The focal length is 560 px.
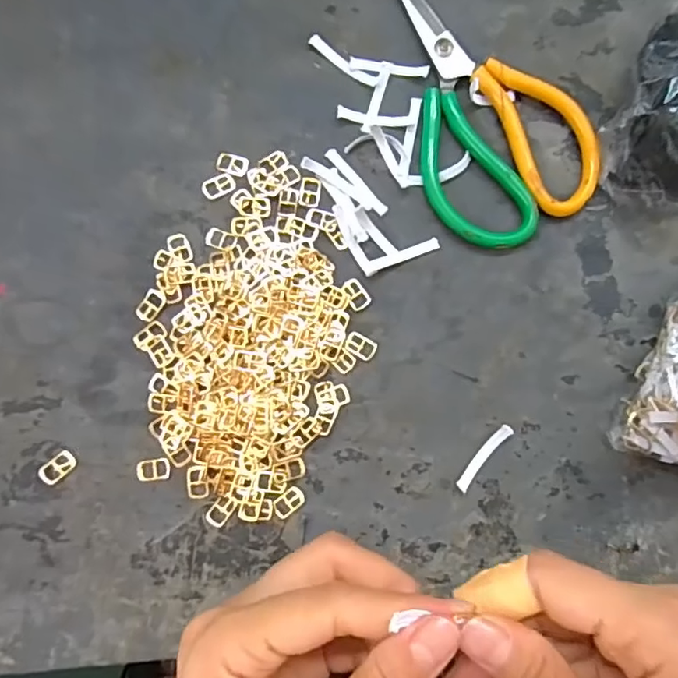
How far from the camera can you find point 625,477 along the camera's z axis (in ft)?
1.013

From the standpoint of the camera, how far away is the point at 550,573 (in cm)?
16.8

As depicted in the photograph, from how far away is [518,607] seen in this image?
0.171 m

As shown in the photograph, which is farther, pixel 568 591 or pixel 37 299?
pixel 37 299

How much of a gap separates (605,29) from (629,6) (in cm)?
2.1

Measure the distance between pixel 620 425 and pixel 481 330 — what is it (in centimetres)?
9.7

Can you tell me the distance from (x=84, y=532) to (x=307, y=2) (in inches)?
13.19

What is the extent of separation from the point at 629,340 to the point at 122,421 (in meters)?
0.298

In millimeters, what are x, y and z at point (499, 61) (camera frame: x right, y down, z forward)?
(96, -164, 320)

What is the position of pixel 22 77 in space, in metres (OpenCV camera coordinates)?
(-0.185, -0.154, 0.344)

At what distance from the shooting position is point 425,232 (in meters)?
0.327

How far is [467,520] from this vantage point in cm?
31.4

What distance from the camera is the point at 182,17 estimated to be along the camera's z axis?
341mm

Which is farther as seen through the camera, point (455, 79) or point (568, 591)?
point (455, 79)

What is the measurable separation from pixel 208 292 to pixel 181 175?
0.237 ft

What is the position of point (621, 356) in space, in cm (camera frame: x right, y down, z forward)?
(16.8, 1.1, 31.6)

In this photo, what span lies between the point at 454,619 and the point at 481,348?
18.0cm

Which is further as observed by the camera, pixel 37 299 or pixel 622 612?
pixel 37 299

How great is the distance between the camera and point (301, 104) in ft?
1.101

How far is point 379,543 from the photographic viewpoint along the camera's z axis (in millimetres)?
315

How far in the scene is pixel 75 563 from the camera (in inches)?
12.70
